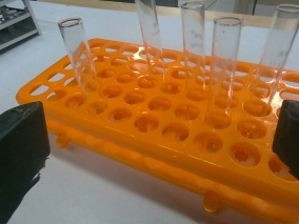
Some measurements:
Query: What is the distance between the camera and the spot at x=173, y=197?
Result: 0.174 metres
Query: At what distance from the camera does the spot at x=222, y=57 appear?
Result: 0.144 metres
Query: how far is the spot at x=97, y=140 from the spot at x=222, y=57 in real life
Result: 0.114 metres
